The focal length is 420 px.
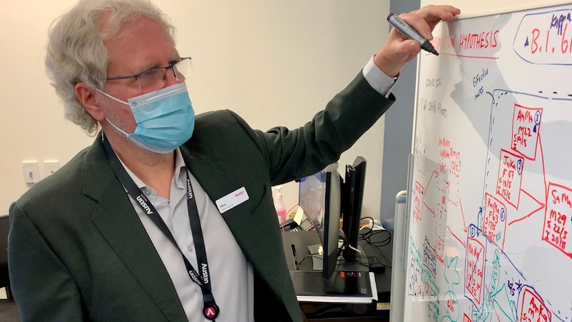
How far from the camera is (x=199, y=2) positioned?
219cm

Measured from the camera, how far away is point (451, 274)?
993 millimetres

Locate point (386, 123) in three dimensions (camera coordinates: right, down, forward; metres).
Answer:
(0.56, -0.21, 2.33)

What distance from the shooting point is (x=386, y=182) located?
7.76 feet

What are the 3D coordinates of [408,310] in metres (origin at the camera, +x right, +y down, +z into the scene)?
(0.36, 0.44, 1.24)

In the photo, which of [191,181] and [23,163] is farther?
[23,163]

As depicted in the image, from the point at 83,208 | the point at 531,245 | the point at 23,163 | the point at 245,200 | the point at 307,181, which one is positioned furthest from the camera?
the point at 23,163

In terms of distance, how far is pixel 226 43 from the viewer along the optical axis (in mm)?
2250

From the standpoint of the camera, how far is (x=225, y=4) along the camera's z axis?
7.22ft

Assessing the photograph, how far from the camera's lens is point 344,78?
7.64ft

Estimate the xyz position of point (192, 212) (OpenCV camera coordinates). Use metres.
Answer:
(-0.23, 0.12, 1.01)

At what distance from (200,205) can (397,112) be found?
1.39 meters

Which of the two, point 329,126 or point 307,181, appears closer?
point 329,126

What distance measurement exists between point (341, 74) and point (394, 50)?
4.45ft

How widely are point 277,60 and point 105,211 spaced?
5.09 ft

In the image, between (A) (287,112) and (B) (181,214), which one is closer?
(B) (181,214)

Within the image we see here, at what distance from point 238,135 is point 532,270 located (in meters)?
0.75

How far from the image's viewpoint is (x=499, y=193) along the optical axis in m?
0.78

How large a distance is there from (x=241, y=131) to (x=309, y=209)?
835mm

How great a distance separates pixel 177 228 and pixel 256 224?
0.67 feet

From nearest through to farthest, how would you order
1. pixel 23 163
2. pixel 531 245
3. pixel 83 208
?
pixel 531 245, pixel 83 208, pixel 23 163

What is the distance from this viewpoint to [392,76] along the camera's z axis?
1.05 metres

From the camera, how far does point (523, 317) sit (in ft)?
2.35
